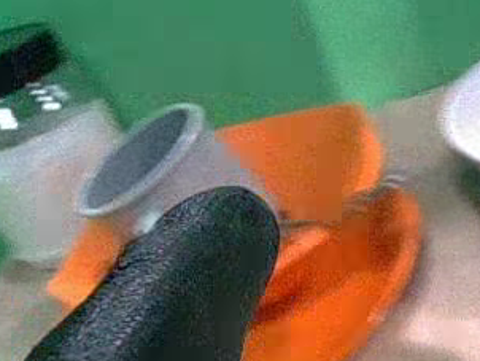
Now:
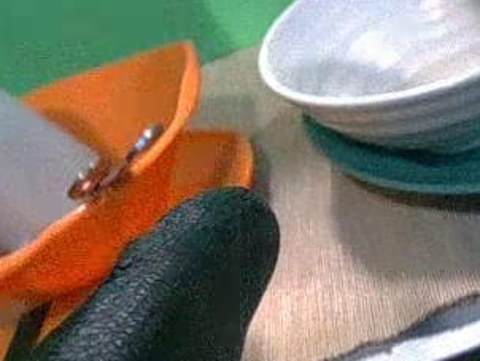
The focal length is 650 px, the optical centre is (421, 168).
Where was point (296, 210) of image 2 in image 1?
[460, 251]
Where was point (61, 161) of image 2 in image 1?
hidden
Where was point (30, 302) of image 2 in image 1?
hidden
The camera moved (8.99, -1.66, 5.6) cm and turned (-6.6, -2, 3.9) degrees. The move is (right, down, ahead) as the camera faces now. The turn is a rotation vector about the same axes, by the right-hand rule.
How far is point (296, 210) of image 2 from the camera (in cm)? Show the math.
Same point in image 1: (460, 251)
Lens distortion: small
With the camera's turn undone = (460, 251) rotated by (6.6, 2, -3.9) degrees = (485, 172)
Parallax in x = 485 - 296 = 189 px
Pixels from centre = 485 - 421 = 64 px
Depth = (focal length × move right - pixels from centre × move ahead) / parallax = (650 × 8.99 - 64 × 5.6) / 189 = (5843.5 - 358.4) / 189 = 5485.1 / 189 = 29.0 cm
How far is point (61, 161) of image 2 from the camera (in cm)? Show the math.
Same point in image 1: hidden, so can't triangulate
Depth ≈ 30.5 cm
